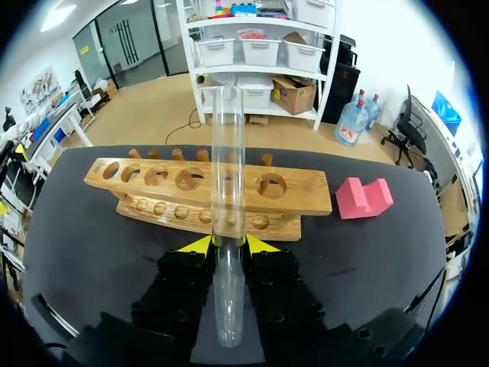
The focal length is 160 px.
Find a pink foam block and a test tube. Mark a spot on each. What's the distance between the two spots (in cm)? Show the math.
Pink foam block: at (359, 202), depth ≈ 14.8 cm
Test tube: at (228, 116), depth ≈ 10.3 cm
Difference in the image plane ≈ 16.8 cm
Depth difference = 14.8 - 10.3 = 4.5 cm
Total distance = √(difference in the image plane² + depth difference²) = √(16.8² + 4.5²) = 17.4 cm
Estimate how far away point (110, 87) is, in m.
2.43
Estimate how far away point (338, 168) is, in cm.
22.0
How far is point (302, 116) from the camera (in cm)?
133.4
